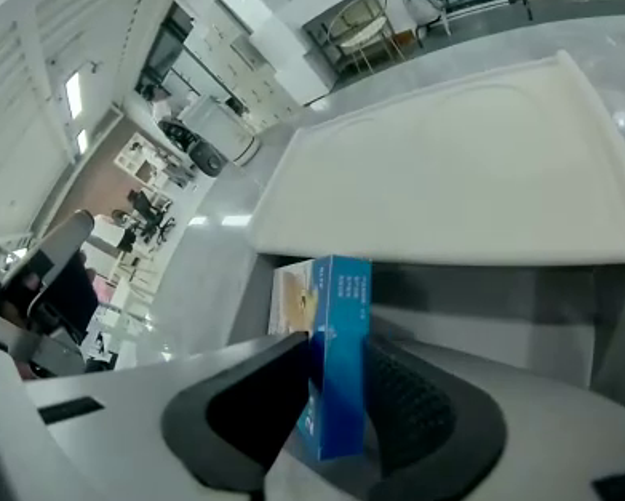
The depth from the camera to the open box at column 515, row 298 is 114 millimetres.
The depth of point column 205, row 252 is 449 millimetres.
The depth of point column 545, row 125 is 82 millimetres.
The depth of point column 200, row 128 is 445 millimetres.
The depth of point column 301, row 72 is 2088 millimetres.
